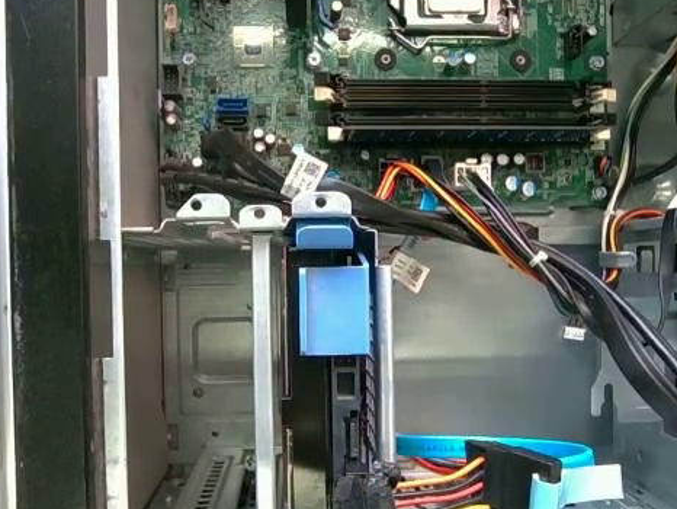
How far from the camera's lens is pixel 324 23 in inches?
11.94

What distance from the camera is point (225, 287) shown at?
1.050 ft

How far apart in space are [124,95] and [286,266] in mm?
117

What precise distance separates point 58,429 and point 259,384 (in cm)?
5.5

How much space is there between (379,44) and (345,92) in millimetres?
37

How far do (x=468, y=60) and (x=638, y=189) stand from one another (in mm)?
126

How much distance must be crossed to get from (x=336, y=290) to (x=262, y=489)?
6.4cm

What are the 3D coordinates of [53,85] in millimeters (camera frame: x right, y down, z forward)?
(-74, -44, 148)

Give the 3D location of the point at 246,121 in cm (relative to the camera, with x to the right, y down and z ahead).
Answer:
(-4.8, -6.9, 30.2)

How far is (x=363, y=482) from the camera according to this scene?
0.542 ft

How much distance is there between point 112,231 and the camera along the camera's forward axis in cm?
15.5

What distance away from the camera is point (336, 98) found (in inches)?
11.78

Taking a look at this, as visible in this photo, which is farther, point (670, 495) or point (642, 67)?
point (642, 67)

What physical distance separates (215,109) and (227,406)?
16.1 cm

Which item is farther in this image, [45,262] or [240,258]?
[240,258]

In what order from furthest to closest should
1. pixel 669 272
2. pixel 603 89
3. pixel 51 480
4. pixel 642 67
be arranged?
pixel 642 67 → pixel 603 89 → pixel 669 272 → pixel 51 480

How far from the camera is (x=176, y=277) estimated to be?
1.044 feet

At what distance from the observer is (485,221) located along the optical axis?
0.261 metres

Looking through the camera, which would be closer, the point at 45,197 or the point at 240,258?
the point at 45,197

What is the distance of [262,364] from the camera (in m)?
0.170

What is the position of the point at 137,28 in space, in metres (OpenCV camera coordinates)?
(-0.093, -0.104, 0.265)

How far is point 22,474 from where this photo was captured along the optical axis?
14.4cm

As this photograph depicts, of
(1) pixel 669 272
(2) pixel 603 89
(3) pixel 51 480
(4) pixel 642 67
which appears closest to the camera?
(3) pixel 51 480
